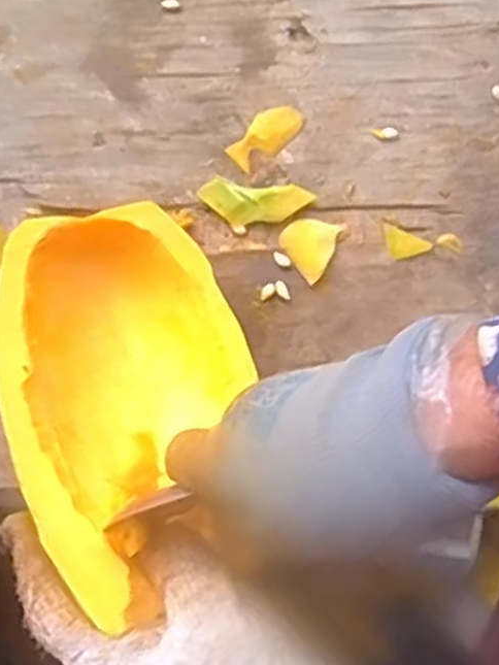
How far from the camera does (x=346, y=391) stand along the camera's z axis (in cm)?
29.4

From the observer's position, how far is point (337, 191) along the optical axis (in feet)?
1.534

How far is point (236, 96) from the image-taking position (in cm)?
48.5

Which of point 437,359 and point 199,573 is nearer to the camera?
point 437,359

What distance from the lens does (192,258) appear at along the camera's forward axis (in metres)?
0.416

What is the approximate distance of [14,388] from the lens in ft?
1.246

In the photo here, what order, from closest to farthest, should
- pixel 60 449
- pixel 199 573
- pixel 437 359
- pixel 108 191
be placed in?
pixel 437 359 < pixel 199 573 < pixel 60 449 < pixel 108 191

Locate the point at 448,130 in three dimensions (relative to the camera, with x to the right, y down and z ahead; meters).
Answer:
(0.119, -0.121, 0.471)

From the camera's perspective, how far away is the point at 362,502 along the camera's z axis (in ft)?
0.895

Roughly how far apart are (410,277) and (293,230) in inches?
2.82

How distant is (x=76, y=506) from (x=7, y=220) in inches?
7.46

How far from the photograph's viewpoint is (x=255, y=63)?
0.488 meters

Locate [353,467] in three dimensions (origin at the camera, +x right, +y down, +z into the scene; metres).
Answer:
(0.034, 0.044, 0.272)

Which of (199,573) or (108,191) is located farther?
(108,191)

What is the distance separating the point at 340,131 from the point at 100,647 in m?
0.300

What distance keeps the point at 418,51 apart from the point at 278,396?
0.908 feet

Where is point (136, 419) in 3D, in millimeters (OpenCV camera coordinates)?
(-55, 42, 418)

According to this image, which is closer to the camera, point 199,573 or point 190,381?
point 199,573

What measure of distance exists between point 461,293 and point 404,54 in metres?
0.156

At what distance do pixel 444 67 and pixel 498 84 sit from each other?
0.112 feet

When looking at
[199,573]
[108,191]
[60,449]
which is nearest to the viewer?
[199,573]

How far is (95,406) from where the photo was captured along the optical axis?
0.426 metres

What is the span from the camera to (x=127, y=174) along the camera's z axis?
475mm
